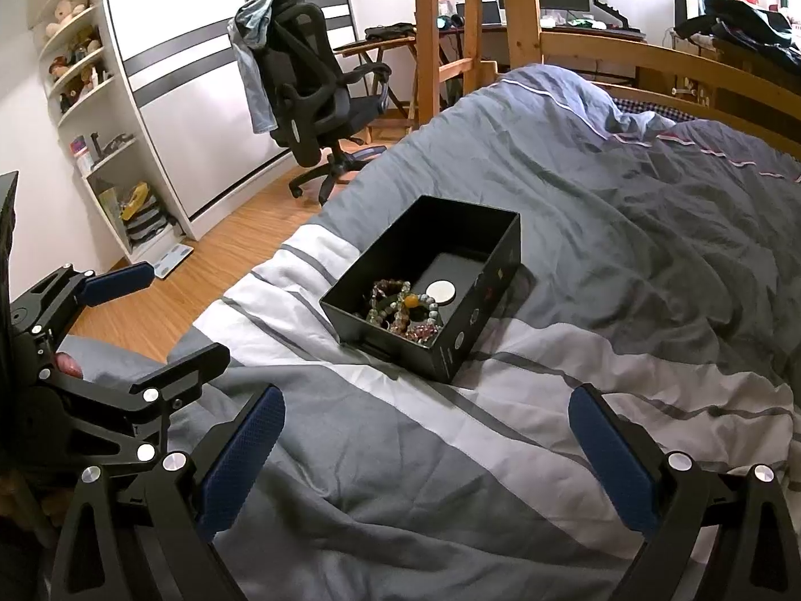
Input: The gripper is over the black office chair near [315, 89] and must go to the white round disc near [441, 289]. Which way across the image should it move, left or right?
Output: right
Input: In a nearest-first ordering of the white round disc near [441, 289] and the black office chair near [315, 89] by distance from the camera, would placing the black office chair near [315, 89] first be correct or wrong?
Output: wrong
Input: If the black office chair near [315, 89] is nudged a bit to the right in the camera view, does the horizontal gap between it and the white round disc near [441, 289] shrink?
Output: yes
